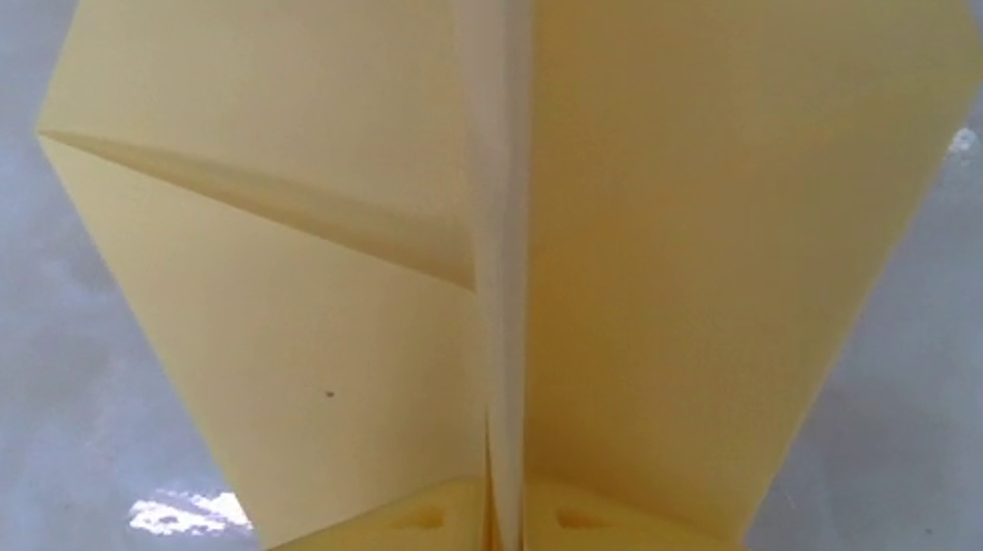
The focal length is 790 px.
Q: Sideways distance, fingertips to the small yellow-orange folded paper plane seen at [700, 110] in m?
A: 0.023 meters to the right
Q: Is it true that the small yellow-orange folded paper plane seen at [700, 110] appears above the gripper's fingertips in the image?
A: yes
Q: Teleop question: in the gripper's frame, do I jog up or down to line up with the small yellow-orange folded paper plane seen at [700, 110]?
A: up
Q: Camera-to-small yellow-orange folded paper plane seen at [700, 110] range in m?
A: 0.094 meters
